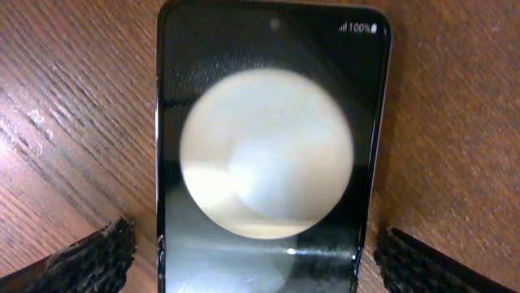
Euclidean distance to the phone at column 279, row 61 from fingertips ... 6.2 cm
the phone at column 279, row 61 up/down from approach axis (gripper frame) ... 6.0 cm up
